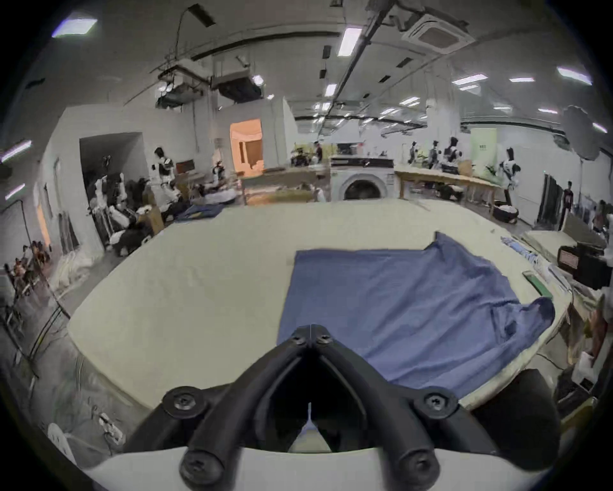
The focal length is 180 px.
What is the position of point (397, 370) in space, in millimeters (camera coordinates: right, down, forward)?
(136, 186, 208)

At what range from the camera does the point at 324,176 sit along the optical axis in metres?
1.560

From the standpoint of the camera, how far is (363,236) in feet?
2.042

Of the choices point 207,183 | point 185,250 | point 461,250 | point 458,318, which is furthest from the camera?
point 207,183

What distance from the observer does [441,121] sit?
13.433 ft

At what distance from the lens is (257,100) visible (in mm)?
4708

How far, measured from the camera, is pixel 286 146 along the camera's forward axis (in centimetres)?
555.9

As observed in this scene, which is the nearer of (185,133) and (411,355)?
(411,355)

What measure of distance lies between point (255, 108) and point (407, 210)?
636.4cm

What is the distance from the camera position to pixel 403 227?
68.9 centimetres

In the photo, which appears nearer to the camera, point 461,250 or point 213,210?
point 461,250

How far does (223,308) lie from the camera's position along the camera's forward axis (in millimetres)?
344

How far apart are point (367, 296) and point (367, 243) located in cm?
26.5

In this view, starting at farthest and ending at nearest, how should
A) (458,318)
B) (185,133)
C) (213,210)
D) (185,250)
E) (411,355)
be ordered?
(185,133) → (213,210) → (185,250) → (458,318) → (411,355)

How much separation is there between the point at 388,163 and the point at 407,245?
3.793ft

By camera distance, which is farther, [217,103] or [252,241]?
[217,103]

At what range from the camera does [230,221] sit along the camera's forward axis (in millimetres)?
856

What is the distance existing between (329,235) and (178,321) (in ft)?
1.732

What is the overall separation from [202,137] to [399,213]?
628.3cm

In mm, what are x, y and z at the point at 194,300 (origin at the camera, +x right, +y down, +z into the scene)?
(-263, 127, 361)

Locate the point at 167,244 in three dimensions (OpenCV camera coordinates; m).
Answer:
(-0.606, -0.008, 0.642)

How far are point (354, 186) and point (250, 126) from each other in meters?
5.666

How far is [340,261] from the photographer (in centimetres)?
47.0
